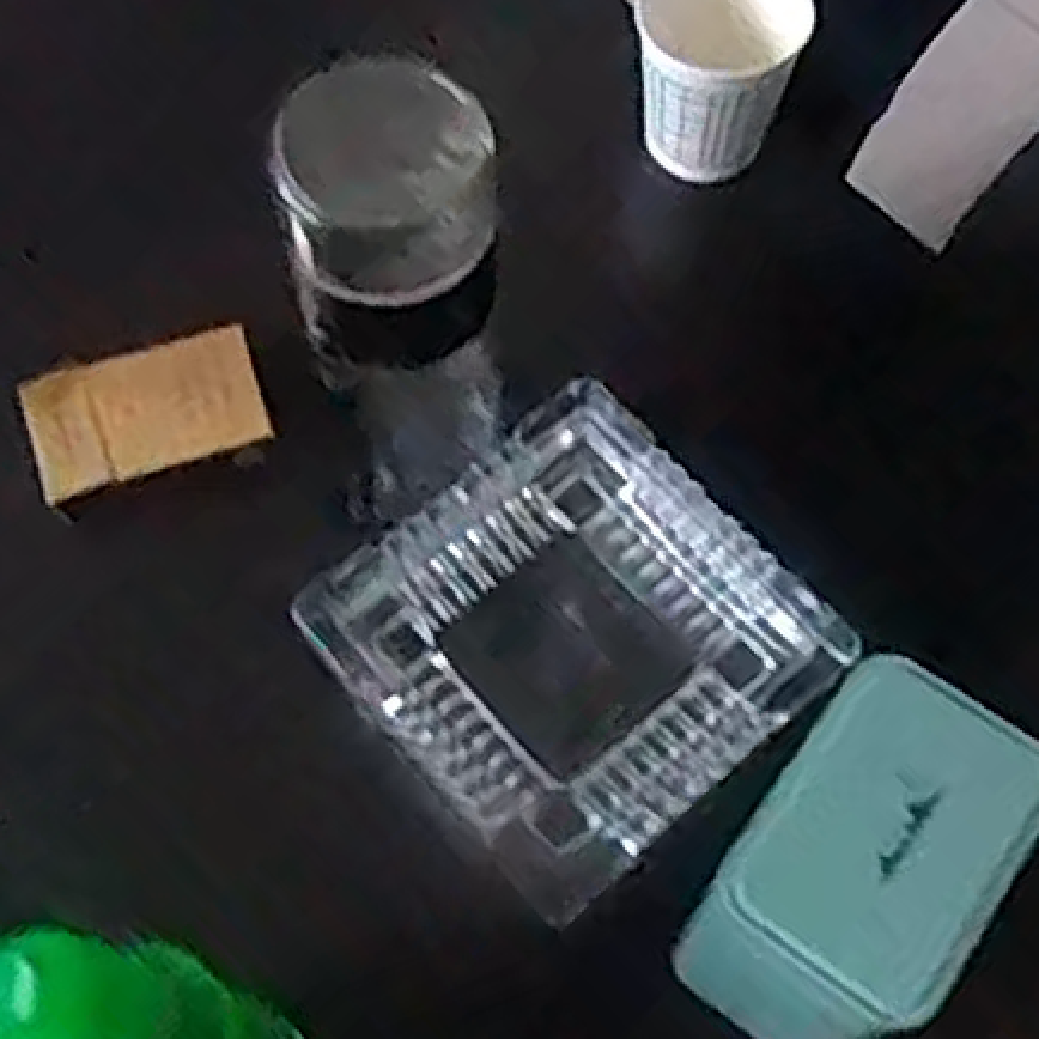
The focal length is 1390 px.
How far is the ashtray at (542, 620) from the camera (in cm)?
51.6
